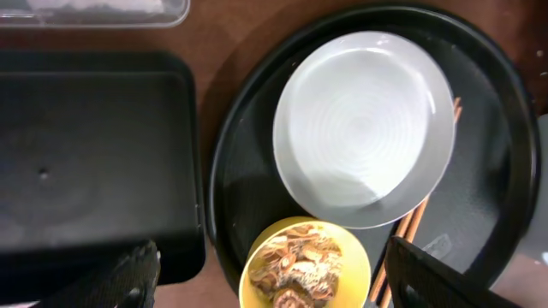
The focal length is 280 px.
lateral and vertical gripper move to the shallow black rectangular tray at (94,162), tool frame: left: 155 mm and down: 39 mm
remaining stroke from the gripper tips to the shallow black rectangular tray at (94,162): 139 mm
